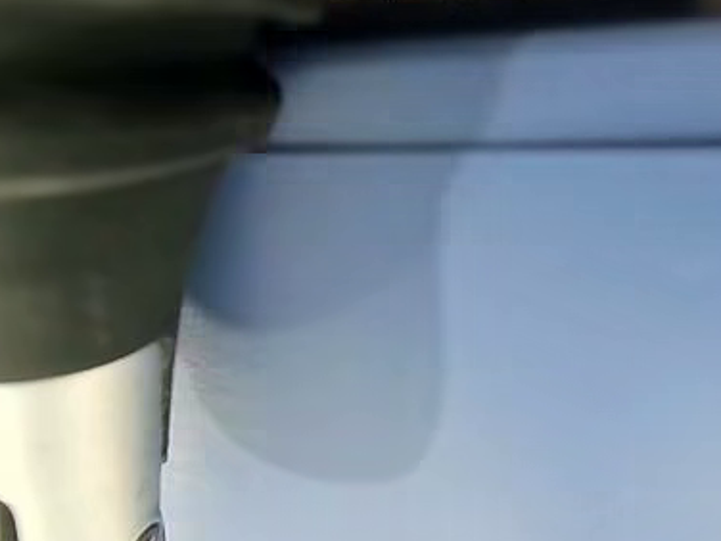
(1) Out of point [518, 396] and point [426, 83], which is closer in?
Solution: point [426, 83]
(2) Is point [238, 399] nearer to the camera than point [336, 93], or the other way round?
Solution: point [336, 93]
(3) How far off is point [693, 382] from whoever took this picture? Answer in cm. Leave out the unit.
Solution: 9.1
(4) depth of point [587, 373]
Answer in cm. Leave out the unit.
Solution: 9.3
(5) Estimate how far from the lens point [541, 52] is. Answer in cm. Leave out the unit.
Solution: 6.9
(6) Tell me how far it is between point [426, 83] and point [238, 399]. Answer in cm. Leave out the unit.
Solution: 6.6
